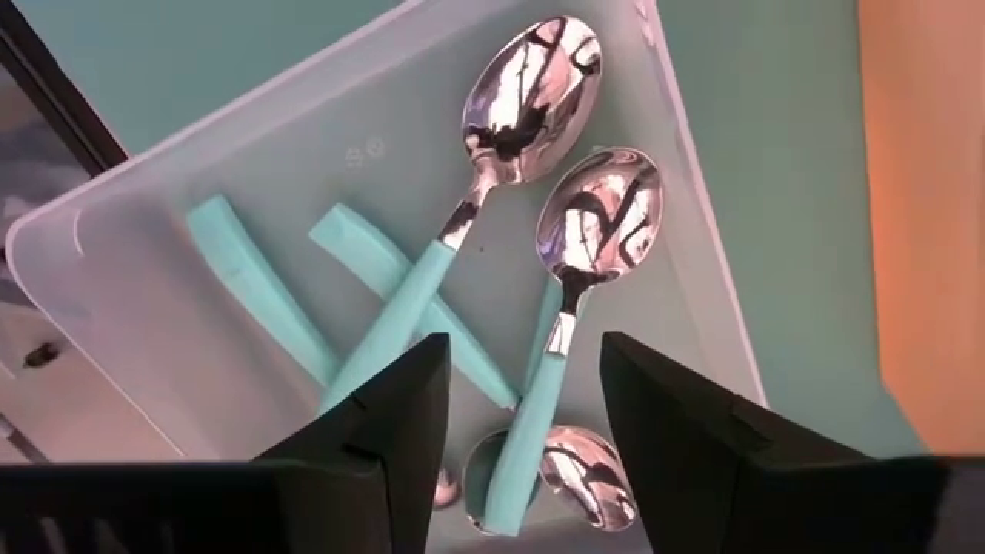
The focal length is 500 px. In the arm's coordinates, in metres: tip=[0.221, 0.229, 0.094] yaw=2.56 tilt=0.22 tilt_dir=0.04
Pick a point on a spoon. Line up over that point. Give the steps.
Spoon: pixel (534, 91)
Spot straight below the gripper: (557, 238)
Offset right in the image ≈ -0.011 m
Offset up in the image ≈ 0.046 m
Image right, in the arm's axes = (cos(yaw), sin(yaw)) = (cos(2.56), sin(2.56)) = (-0.836, 0.549)
Image up, in the arm's axes = (-sin(yaw), cos(yaw)) = (-0.549, -0.836)
Move = offset right × image right + offset up × image up = -0.011 × (-0.836, 0.549) + 0.046 × (-0.549, -0.836) = (-0.016, -0.044) m
Goal = tip + move = (0.221, 0.229) + (-0.016, -0.044) = (0.205, 0.185) m
Length of the move = √((-0.016)² + (-0.044)²) = 0.047 m
Lined up to begin with (within 0.02 m)? 0.047 ≥ 0.02, so no
